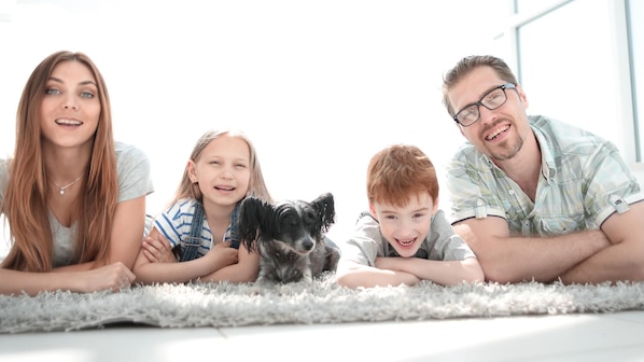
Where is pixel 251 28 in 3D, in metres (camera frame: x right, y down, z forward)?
(-0.61, -1.31, 4.45)

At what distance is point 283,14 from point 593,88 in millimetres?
2633

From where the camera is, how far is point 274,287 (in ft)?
6.47

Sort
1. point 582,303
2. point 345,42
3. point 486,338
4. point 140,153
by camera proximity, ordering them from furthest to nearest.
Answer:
1. point 345,42
2. point 140,153
3. point 582,303
4. point 486,338

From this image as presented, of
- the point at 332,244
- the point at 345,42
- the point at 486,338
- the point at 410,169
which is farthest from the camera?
the point at 345,42

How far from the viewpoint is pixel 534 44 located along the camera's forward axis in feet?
15.7

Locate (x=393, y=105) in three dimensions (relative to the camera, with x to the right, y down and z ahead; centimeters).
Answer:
(65, -69, 469)

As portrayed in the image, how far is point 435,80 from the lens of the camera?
187 inches

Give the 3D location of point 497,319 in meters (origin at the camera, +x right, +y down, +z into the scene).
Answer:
(0.48, 0.38, 1.42)

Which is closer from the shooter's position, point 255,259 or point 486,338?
point 486,338

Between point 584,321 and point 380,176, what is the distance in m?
0.91

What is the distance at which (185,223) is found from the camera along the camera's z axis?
246 centimetres

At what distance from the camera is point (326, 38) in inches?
181

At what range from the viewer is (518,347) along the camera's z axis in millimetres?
1085

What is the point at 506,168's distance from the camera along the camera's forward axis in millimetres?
2309

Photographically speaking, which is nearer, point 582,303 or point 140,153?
point 582,303

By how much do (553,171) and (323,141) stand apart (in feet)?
8.17

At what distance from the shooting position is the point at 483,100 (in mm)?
2245

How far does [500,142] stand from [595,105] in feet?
7.82

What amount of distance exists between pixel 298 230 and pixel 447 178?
74 cm

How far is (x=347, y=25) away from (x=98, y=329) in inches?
152

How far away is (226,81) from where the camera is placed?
4.34m

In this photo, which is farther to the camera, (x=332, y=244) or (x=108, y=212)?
(x=332, y=244)
